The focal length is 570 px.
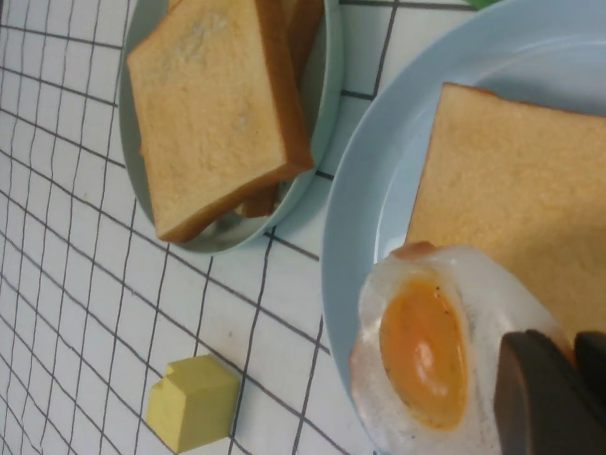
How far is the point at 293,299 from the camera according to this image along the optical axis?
30.5 centimetres

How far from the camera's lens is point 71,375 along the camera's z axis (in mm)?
504

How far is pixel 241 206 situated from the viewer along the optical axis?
0.30 metres

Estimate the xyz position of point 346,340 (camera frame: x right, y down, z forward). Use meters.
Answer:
(0.020, 0.051, 0.259)

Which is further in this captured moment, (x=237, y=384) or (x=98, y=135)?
(x=98, y=135)

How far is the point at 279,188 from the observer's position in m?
0.31

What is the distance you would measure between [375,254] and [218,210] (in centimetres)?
8.6

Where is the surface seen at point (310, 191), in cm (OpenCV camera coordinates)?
(0.4, -1.8, 29.6)

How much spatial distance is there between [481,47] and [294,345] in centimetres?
17.3

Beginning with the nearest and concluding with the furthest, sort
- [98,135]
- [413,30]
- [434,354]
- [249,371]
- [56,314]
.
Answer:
[434,354] < [413,30] < [249,371] < [98,135] < [56,314]

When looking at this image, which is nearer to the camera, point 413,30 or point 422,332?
point 422,332

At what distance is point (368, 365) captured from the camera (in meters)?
0.14

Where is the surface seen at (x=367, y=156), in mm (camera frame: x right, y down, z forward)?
(29, -32, 255)

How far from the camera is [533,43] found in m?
0.21

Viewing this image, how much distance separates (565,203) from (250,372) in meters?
0.21

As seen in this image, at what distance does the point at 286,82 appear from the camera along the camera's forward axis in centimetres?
26.5

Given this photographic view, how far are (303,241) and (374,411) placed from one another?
166 millimetres

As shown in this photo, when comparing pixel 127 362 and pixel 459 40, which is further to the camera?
pixel 127 362

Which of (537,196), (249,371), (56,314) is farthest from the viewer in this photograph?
(56,314)

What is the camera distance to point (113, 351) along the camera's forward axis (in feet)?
1.48

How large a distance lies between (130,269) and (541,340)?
1.224 ft

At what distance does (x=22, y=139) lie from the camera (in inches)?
23.13
